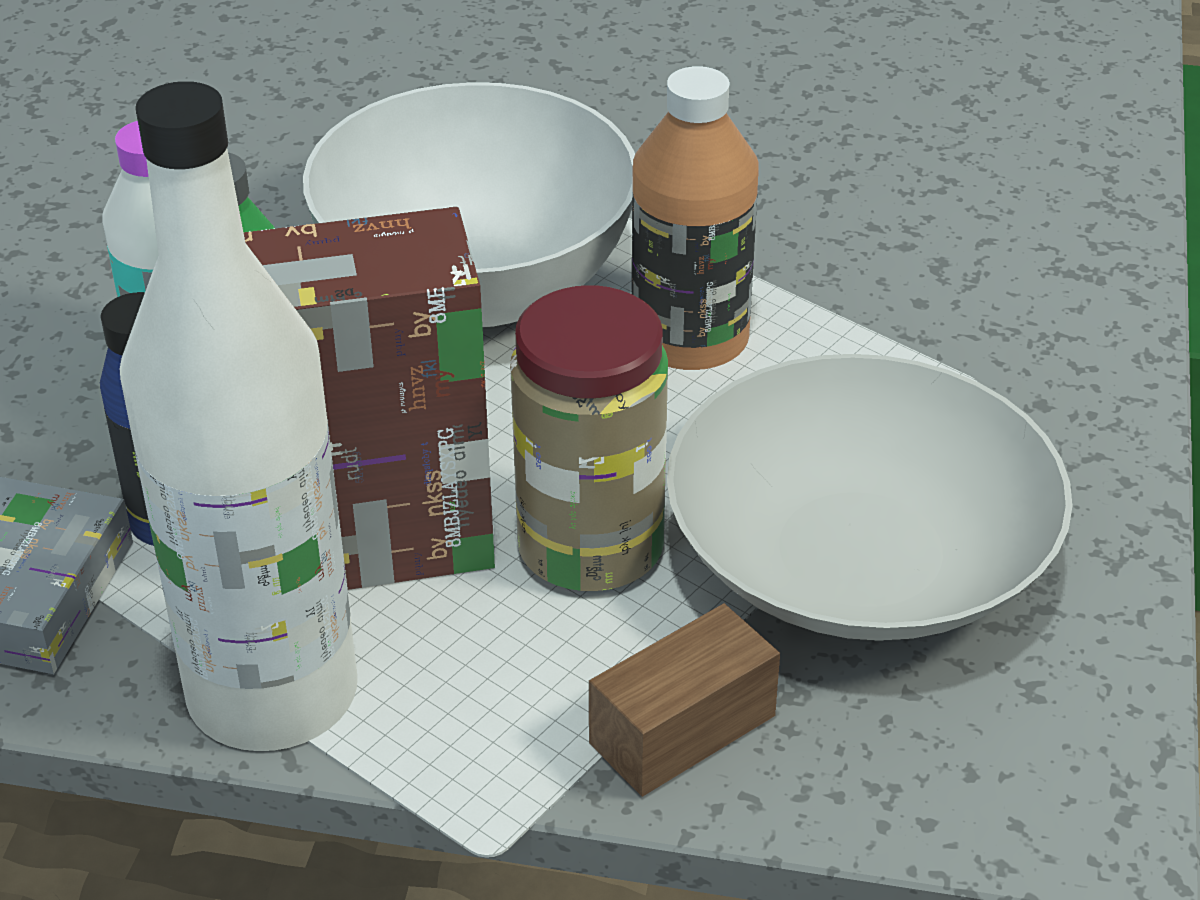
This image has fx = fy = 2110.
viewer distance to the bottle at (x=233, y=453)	0.79 metres
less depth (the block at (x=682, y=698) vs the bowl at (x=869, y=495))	the block
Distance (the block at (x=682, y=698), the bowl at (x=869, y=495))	0.19 metres
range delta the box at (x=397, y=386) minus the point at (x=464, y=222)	-0.28 metres
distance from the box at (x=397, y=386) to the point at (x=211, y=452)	0.13 metres
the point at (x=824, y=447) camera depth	1.03 metres
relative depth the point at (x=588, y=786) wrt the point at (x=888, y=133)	-0.37 metres
